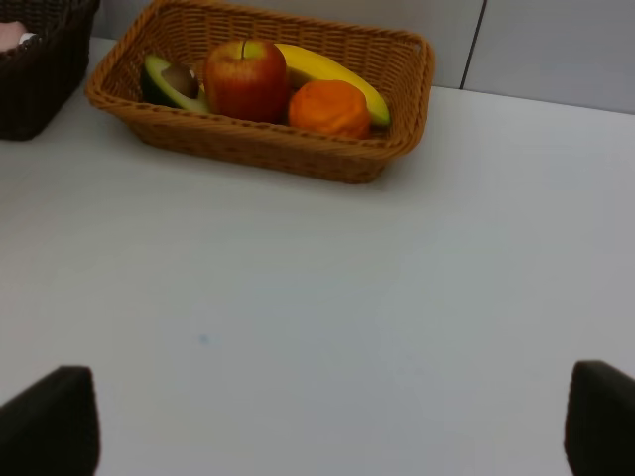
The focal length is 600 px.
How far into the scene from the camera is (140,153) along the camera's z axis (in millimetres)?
574

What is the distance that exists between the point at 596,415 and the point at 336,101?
0.453 metres

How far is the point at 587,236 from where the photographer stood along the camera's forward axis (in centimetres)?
53.2

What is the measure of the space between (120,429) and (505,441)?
25.1 centimetres

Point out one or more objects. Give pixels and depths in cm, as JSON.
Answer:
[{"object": "tan basket", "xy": [248, 149], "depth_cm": 53.5}, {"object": "dark basket", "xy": [40, 69], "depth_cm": 53.1}]

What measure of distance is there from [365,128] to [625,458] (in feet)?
1.523

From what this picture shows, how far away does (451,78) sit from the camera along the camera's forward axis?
2.191 ft

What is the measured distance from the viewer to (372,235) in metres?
0.518

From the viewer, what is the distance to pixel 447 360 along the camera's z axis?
437mm

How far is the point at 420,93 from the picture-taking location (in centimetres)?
54.9

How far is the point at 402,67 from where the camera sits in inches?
24.15

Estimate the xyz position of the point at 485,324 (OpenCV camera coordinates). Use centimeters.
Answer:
(13.1, 6.3, 46.1)

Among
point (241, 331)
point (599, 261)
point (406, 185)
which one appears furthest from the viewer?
point (406, 185)

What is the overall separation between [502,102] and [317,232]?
0.294 meters

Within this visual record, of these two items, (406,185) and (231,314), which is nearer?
(231,314)

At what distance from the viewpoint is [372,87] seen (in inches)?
23.04

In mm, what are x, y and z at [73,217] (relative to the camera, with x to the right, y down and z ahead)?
(-206, -21, 513)

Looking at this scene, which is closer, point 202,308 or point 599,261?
point 202,308
